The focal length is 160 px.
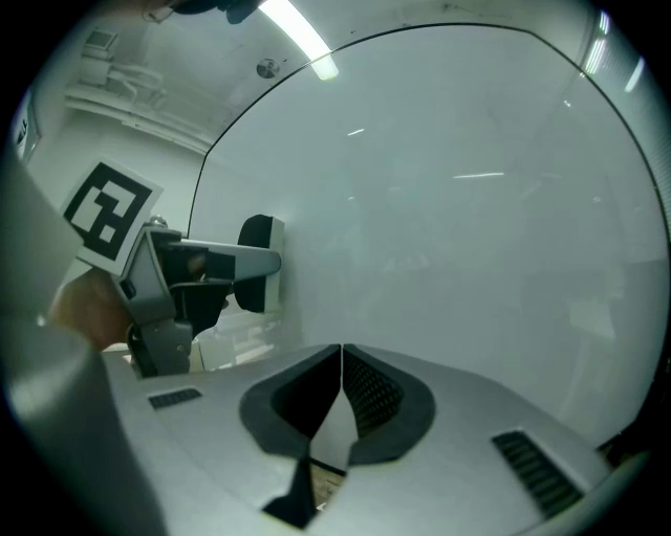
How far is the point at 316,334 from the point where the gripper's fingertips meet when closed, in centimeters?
6.3

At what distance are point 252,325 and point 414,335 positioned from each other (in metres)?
0.221

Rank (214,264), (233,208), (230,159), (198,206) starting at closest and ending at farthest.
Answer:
(214,264)
(233,208)
(230,159)
(198,206)

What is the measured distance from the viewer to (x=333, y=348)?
9.7 centimetres

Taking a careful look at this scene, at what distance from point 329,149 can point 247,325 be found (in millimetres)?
278

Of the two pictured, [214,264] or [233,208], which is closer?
[214,264]

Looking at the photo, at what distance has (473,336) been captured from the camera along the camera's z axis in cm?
9.7

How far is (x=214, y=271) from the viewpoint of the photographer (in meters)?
0.107

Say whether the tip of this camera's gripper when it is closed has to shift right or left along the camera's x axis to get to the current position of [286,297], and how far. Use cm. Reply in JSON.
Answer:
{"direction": "left", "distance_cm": 5.5}

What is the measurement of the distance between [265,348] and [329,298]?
13.4 centimetres

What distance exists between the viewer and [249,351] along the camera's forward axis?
222mm

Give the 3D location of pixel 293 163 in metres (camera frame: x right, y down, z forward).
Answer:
(-0.064, -0.147, 0.198)

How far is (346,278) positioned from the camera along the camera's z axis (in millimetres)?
151

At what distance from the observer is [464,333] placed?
10.1 centimetres

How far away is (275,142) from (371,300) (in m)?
0.300

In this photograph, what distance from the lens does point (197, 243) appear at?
0.097m

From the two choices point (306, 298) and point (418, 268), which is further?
point (306, 298)

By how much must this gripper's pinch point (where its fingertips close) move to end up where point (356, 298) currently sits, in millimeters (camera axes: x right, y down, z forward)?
(25, -23, 38)

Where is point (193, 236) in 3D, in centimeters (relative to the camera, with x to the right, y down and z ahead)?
(-46.2, -10.0, 39.9)

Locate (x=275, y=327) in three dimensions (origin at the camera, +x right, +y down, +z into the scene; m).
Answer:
(-0.082, 0.079, 0.193)

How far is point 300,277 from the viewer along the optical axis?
0.580 feet

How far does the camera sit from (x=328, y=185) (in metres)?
0.167

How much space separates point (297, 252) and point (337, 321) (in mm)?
90

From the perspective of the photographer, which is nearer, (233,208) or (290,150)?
(290,150)

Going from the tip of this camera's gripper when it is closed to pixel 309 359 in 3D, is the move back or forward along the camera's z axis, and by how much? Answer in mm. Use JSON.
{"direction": "back", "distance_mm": 26}

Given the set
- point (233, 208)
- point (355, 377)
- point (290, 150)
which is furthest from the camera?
point (233, 208)

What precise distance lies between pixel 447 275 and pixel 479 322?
47mm
